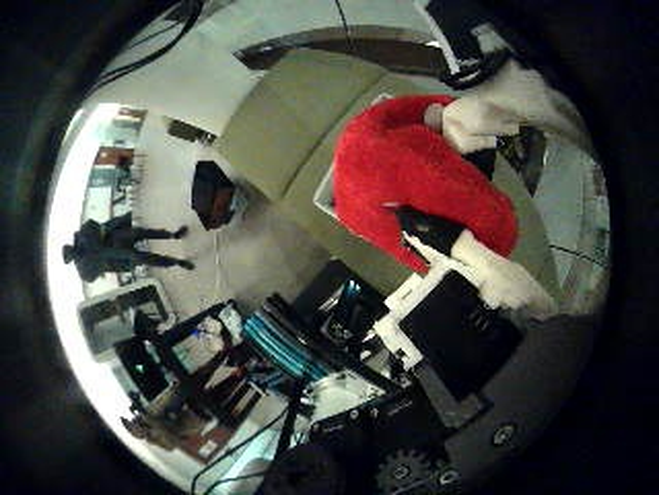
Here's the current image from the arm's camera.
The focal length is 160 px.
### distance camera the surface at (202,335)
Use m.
~1.046 metres

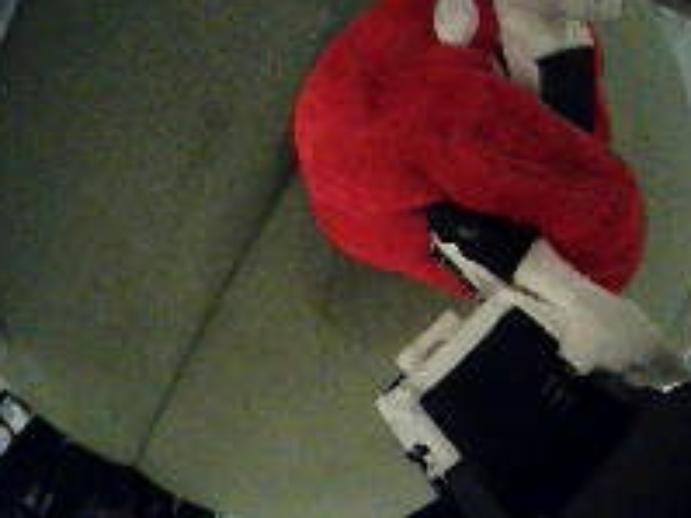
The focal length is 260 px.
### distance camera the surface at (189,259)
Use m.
~0.102 metres

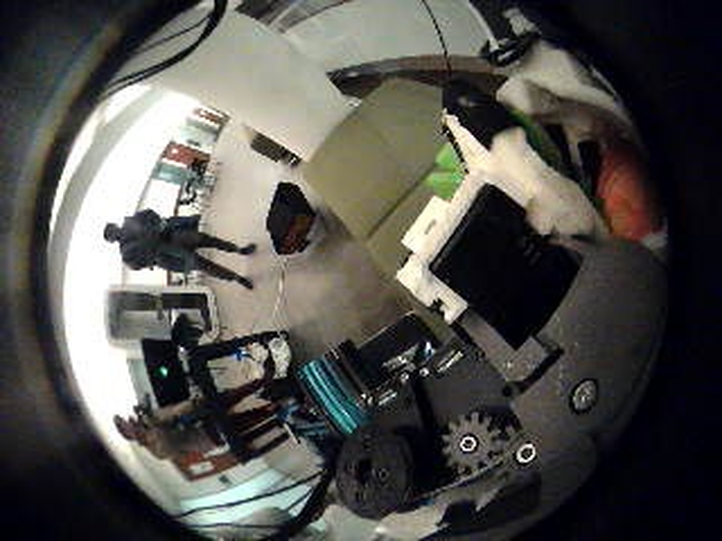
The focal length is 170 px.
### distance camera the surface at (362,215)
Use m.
~0.641 metres

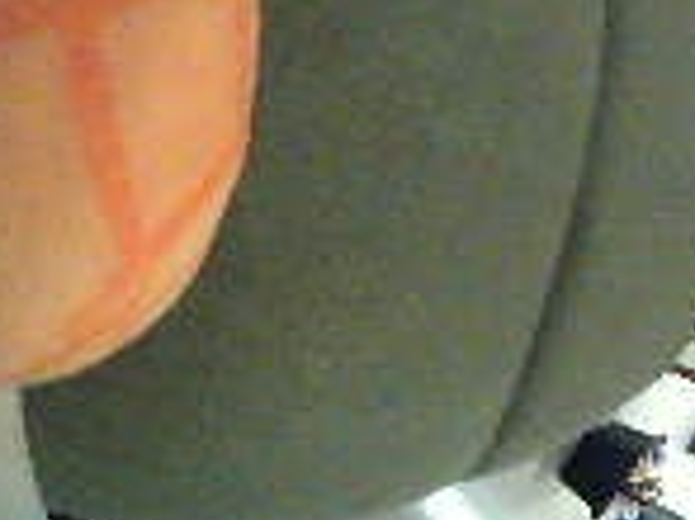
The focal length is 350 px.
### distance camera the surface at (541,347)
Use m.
~0.237 metres

